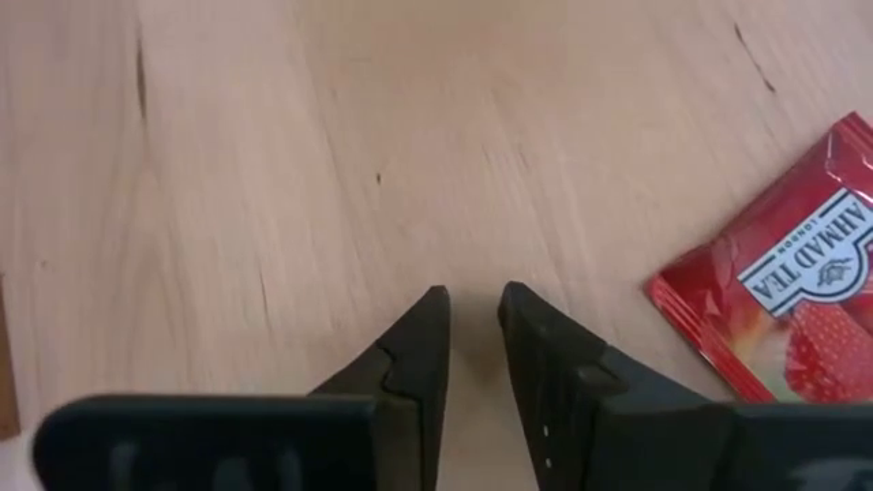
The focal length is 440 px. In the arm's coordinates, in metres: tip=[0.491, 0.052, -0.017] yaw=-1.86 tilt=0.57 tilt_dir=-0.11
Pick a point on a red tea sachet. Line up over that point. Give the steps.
Red tea sachet: at (785, 273)
Where the gripper would land: (478, 319)
Gap right in the image ≈ 0.067 m
Gap up in the image ≈ 0.009 m
Image right, in the arm's axes = (cos(yaw), sin(yaw)) = (cos(-1.86), sin(-1.86)) = (-0.285, -0.958)
Image up, in the arm's axes = (-sin(yaw), cos(yaw)) = (0.958, -0.285)
Move = gap right × image right + gap up × image up = 0.067 × (-0.285, -0.958) + 0.009 × (0.958, -0.285) = (-0.010, -0.067) m
Goal = tip + move = (0.491, 0.052) + (-0.010, -0.067) = (0.481, -0.015) m
Distance to move = √((-0.010)² + (-0.067)²) = 0.068 m
Lined up before the move (within 0.02 m)? 0.068 ≥ 0.02, so no
